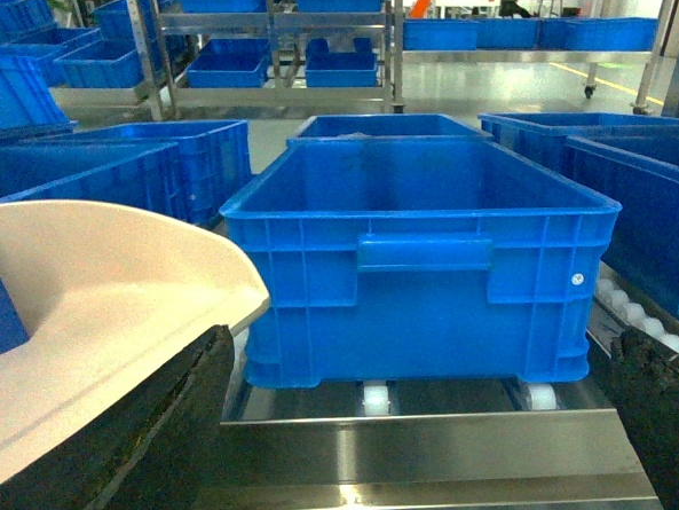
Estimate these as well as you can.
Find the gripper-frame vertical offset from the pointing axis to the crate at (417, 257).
4.4in down.
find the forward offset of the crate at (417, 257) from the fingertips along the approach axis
8.6in.
